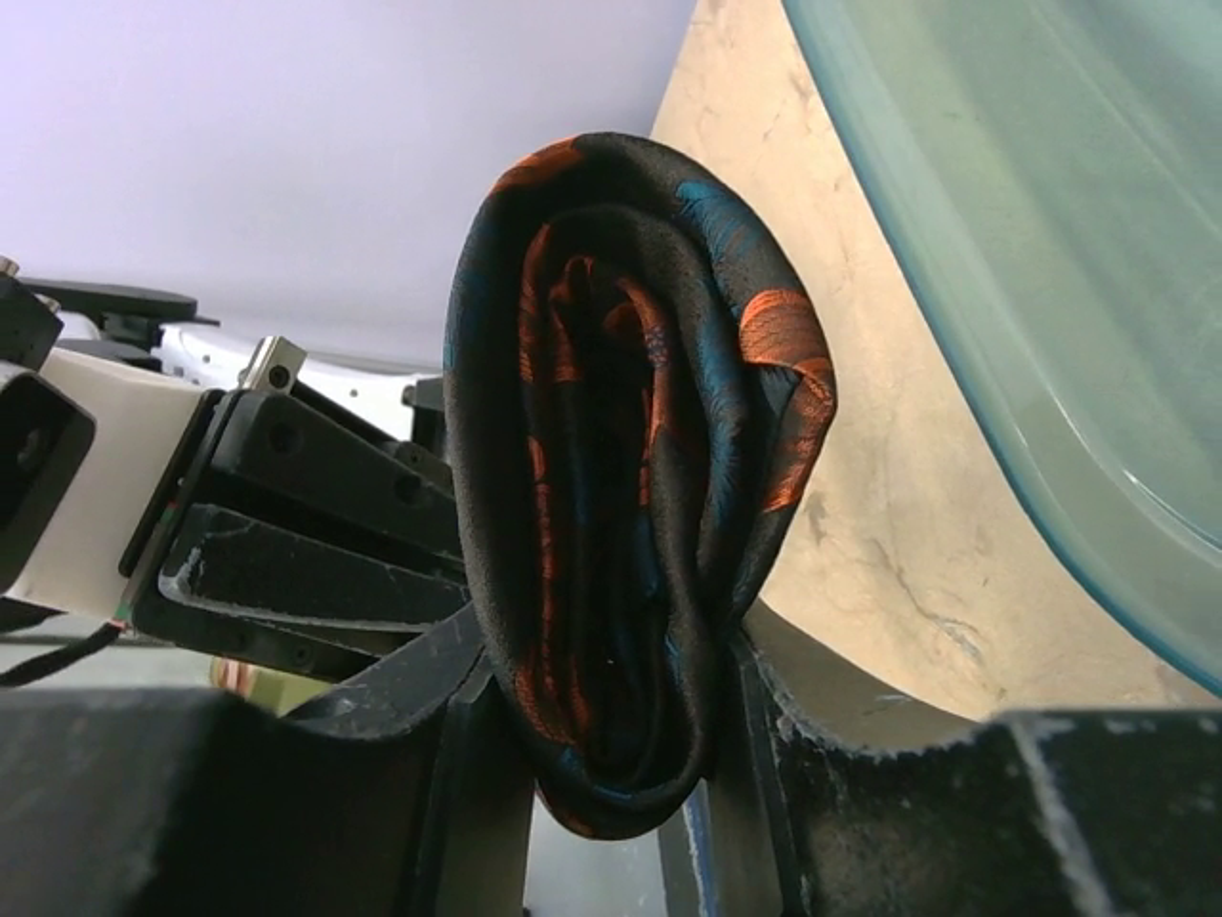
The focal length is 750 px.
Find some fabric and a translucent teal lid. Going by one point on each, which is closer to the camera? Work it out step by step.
Fabric: pixel (642, 386), depth ≈ 10.3 cm
Translucent teal lid: pixel (1033, 142), depth ≈ 22.4 cm
Depths: 10.3 < 22.4
Closer: fabric
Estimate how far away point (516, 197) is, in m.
0.094
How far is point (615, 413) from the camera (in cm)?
10.4
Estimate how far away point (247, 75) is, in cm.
56.0
